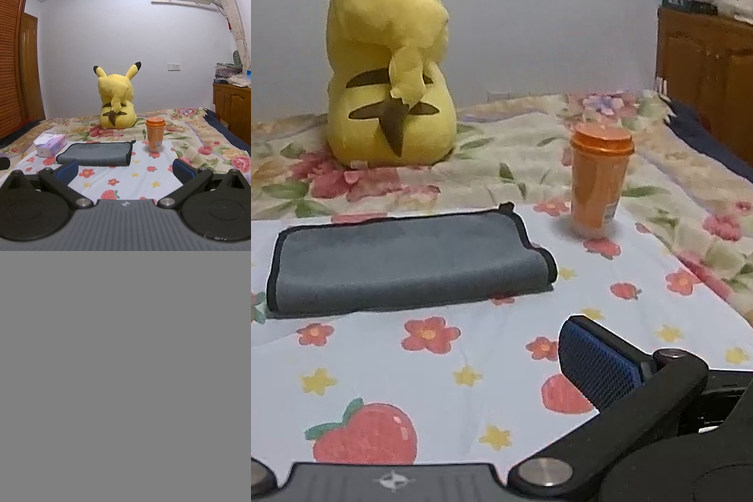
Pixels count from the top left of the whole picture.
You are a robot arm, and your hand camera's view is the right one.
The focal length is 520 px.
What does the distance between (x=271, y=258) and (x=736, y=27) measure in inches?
65.59

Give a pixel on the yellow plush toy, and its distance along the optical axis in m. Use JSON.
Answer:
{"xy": [392, 52], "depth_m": 0.799}

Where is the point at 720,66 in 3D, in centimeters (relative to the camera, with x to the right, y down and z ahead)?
(83.0, -63.9, 169.0)

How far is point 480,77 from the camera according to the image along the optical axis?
75.03 inches

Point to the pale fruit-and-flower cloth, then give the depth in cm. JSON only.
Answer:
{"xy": [434, 375], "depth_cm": 43.4}

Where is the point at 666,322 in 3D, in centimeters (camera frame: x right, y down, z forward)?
(17.3, 7.5, 52.0)

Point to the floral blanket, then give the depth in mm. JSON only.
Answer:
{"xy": [732, 248], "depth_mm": 702}

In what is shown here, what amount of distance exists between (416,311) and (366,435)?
6.53 inches

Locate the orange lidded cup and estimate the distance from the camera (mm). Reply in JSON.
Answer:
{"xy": [598, 174], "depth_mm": 627}

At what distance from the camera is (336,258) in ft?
1.853

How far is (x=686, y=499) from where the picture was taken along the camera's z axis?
58 mm

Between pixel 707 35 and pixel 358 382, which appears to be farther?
pixel 707 35

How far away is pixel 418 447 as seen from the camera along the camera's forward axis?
1.191ft

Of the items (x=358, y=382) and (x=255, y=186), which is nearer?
(x=358, y=382)

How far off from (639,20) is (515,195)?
155.3 cm

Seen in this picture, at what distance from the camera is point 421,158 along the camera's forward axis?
882 millimetres

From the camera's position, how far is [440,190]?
2.643ft

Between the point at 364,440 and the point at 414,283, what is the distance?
0.194 metres

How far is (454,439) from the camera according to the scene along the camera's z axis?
0.374 meters

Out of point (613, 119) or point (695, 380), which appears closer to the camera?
point (695, 380)

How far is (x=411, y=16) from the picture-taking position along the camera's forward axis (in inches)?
30.12
